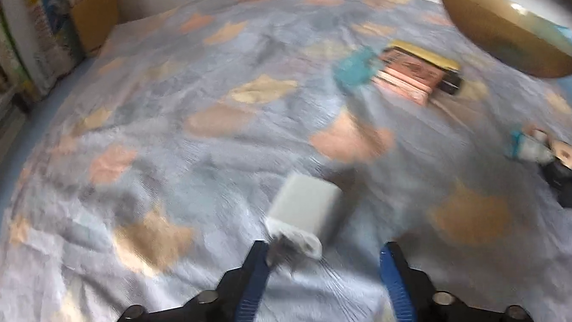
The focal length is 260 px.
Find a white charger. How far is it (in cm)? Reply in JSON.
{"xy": [303, 211], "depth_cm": 10.9}
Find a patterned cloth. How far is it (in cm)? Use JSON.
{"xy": [147, 188], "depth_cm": 14.1}
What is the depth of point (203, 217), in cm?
13.2
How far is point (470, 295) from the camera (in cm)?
10.7
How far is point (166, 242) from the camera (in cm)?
12.1
